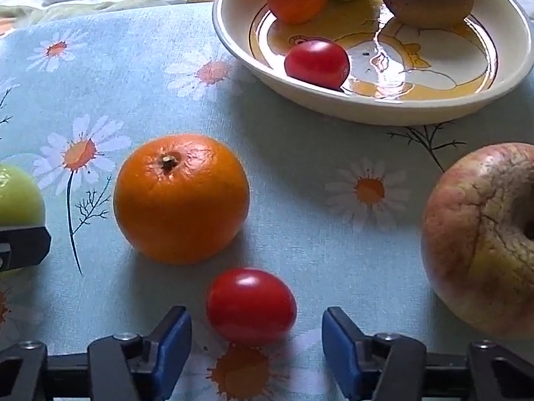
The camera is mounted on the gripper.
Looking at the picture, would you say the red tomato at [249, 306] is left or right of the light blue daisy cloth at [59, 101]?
right
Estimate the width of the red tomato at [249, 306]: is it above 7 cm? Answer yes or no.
no
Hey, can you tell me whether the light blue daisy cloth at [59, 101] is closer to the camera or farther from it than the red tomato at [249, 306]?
farther
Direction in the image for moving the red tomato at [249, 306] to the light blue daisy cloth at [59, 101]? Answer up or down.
up
